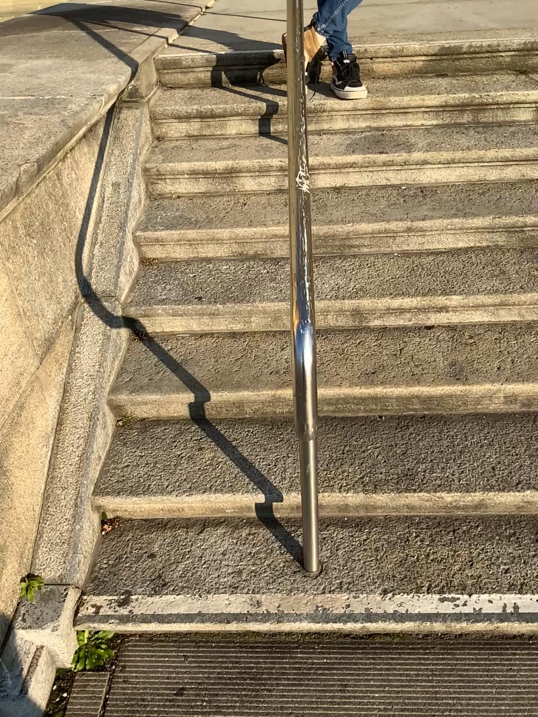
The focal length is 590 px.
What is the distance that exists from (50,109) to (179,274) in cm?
67

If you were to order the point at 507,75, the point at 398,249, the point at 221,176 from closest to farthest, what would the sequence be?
the point at 398,249, the point at 221,176, the point at 507,75

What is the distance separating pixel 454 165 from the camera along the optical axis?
2.35 meters

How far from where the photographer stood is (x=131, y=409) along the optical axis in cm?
190

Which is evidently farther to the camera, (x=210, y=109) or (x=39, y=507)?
(x=210, y=109)

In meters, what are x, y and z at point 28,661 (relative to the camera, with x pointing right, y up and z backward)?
(-0.58, -0.75, -1.44)

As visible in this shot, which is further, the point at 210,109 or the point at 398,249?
the point at 210,109

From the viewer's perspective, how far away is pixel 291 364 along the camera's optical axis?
70.5 inches

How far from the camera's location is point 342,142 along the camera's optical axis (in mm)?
2451

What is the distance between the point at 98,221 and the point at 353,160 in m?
1.04

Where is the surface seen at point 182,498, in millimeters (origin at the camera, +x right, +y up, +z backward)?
(-247, -426, -1711)

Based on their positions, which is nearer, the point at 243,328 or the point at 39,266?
the point at 39,266

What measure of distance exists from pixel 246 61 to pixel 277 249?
111 centimetres

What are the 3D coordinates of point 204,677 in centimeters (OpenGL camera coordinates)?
(-16, -83, -151)

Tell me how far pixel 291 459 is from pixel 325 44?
172 centimetres

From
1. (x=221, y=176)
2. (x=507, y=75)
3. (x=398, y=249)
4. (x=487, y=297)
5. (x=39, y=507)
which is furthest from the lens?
(x=507, y=75)

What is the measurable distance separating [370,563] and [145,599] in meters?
0.61

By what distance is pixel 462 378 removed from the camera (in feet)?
6.21

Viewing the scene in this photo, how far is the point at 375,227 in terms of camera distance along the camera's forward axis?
86.7 inches

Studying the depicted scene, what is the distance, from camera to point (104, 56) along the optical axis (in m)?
2.50

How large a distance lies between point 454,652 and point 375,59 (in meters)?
2.53

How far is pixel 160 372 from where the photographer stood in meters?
1.95

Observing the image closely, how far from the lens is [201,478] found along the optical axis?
1743 millimetres
